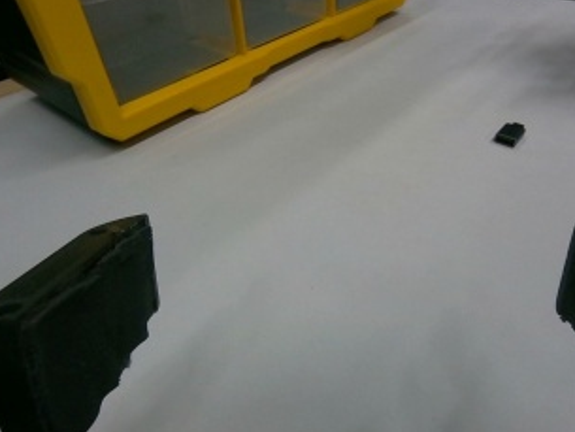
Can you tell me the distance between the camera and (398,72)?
14.25 inches

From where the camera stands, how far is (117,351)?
7.8cm

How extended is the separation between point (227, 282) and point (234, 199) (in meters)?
0.06

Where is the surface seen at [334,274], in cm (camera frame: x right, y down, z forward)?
(2.3, 2.8, 19.5)

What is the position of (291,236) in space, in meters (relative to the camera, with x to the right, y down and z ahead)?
(0.002, 0.011, 0.217)

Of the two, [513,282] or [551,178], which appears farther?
[551,178]

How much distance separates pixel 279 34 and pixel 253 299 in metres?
0.27

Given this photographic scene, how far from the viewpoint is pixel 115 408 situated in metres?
0.16

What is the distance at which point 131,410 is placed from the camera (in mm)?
155

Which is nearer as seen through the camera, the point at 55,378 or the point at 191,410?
the point at 55,378

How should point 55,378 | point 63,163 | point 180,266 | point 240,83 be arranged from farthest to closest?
point 240,83
point 63,163
point 180,266
point 55,378

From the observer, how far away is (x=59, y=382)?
6.3 cm

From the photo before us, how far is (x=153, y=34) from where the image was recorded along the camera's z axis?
0.28 metres

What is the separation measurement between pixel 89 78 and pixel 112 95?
0.057 ft

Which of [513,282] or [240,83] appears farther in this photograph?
[240,83]

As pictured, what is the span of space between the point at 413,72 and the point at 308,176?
179mm

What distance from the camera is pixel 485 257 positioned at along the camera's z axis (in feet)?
0.64

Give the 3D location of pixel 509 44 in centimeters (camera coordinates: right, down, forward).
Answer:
(22.5, -17.3, 39.5)

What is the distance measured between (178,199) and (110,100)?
8.4 cm

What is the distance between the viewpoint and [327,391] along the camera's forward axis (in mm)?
154

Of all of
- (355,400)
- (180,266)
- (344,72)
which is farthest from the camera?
(344,72)

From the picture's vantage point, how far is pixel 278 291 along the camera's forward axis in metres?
0.19

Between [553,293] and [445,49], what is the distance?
0.30 m
